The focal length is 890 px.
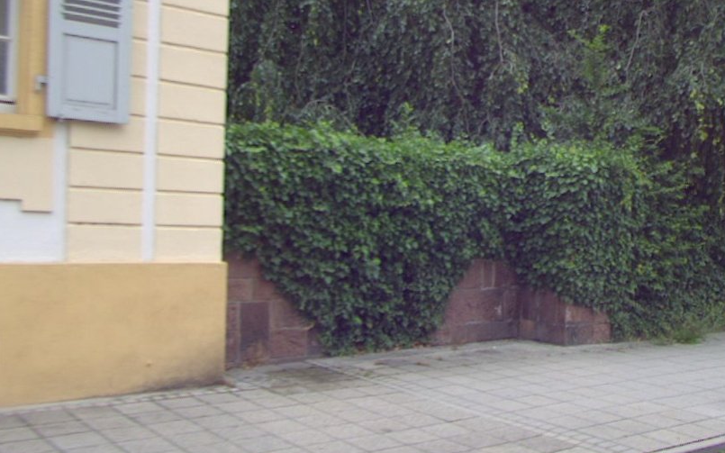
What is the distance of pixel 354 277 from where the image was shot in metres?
8.50

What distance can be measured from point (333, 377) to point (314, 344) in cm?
92

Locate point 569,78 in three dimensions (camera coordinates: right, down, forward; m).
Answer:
(2.60, -1.77, 11.01)

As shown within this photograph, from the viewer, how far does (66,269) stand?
6273 mm

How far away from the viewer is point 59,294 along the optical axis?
6.25m

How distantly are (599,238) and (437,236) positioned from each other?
187 centimetres

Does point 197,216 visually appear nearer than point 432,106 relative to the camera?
Yes

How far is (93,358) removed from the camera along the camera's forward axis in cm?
639

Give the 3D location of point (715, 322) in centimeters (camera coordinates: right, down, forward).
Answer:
(448, 118, 1099)

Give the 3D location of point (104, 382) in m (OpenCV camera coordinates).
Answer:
(-1.80, 1.05, 6.43)

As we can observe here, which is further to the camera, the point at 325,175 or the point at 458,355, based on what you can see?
the point at 458,355

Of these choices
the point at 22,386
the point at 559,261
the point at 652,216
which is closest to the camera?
the point at 22,386

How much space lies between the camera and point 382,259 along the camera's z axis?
28.8ft

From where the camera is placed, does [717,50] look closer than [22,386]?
No

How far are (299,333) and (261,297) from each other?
1.71ft

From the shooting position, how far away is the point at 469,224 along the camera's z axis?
30.2 feet

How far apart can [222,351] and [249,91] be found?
20.9 ft

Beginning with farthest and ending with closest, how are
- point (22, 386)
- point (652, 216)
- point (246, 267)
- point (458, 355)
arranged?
point (652, 216) → point (458, 355) → point (246, 267) → point (22, 386)

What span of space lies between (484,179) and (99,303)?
4.28 m

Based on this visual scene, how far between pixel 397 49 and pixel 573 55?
226 centimetres

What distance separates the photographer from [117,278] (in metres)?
6.48

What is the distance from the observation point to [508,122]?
33.3 ft

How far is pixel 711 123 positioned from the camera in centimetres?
1017
